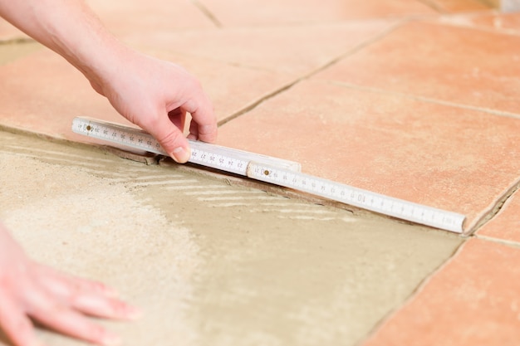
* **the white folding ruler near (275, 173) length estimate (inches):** 15.6
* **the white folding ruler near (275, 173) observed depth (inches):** 42.9
